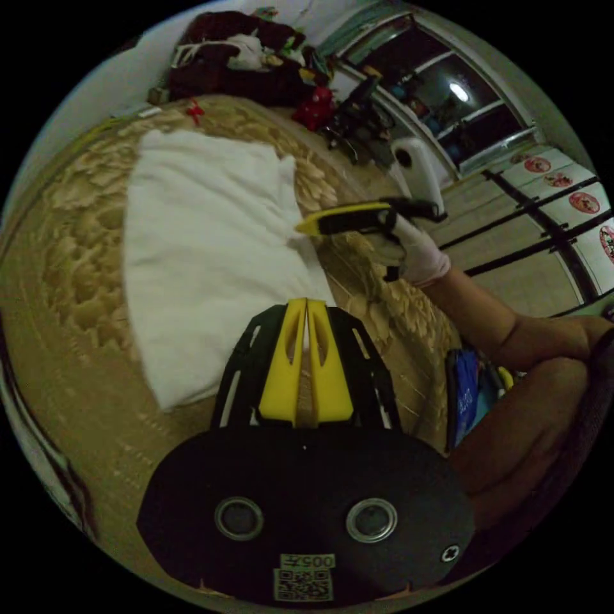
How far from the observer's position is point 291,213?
0.367 metres

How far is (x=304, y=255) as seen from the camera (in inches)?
14.29

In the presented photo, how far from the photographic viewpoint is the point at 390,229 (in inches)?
10.73

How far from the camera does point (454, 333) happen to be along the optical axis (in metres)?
0.849

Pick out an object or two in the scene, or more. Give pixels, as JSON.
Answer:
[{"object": "tan flower-pattern cover", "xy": [77, 268]}]
